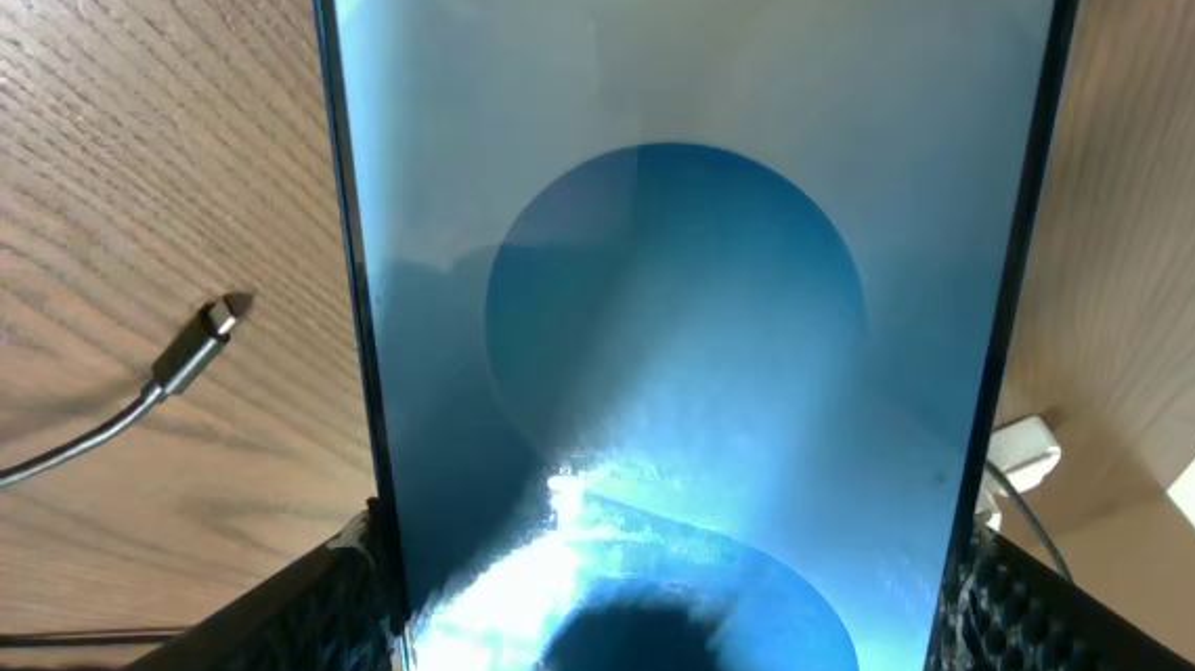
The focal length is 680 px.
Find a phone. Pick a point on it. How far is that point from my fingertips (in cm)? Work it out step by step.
Where the fingertips would meet: pixel (669, 562), depth ≈ 9.5 cm
Phone: pixel (692, 143), depth ≈ 7.2 cm
Forward = object depth - fingertip depth = 7.2 - 9.5 = -2.3 cm
Right of the fingertips ≈ 0.3 cm
Down from the fingertips ≈ -5.3 cm
Straight-line distance = √(forward² + right² + down²) = √((-2.3)² + 0.3² + (-5.3)²) = 5.8 cm
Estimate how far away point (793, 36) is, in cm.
6.9
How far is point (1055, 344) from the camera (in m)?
0.369
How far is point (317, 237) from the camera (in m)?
0.178
